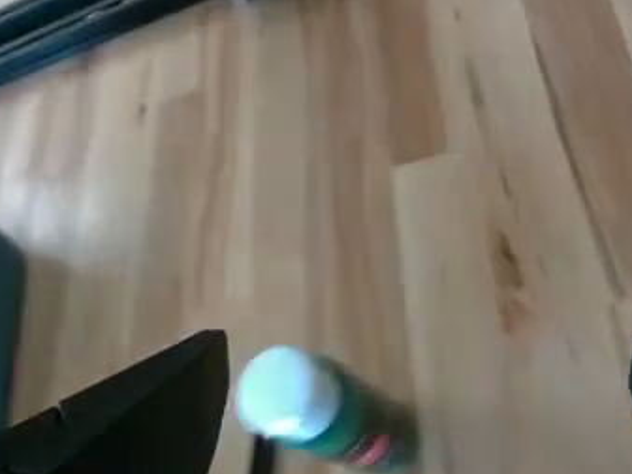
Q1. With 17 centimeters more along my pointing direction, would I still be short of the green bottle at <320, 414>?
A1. No

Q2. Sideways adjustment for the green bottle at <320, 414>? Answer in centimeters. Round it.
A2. left by 3

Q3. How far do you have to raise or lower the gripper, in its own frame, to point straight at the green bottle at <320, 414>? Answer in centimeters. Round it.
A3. down by 5

